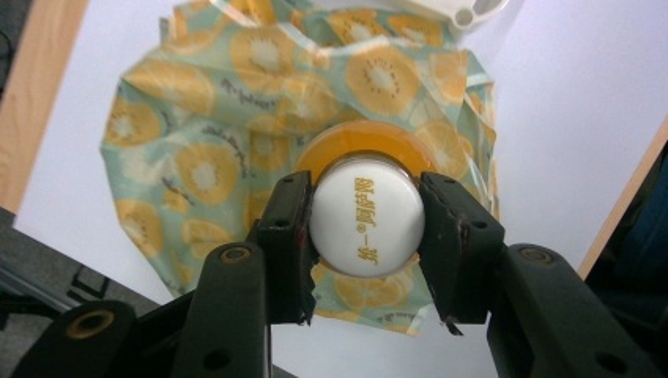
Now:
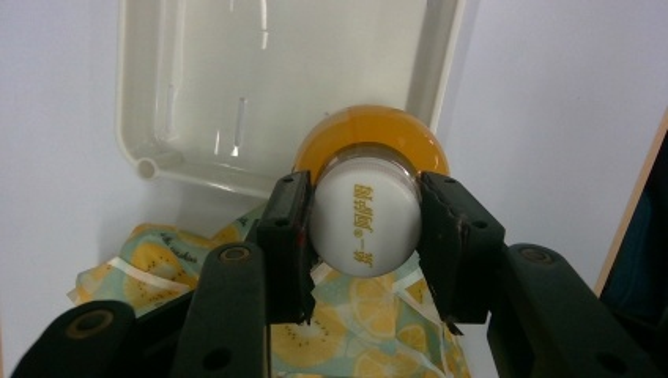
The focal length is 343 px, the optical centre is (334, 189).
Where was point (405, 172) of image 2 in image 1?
moved
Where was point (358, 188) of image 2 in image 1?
moved
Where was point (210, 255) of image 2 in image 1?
on the gripper
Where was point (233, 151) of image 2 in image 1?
out of view
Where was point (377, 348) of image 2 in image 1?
[440, 116]
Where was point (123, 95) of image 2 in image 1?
out of view
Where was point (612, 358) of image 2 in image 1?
on the gripper
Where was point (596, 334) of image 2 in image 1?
on the gripper
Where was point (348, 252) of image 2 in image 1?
moved
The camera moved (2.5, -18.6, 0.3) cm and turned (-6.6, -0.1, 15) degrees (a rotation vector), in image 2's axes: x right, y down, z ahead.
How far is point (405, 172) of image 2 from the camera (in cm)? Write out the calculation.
Match in image 1: it moved, so can't triangulate
Depth ≈ 10.0 cm
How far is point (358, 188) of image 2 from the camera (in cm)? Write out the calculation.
Match in image 1: it moved, so can't triangulate
Depth ≈ 9.1 cm
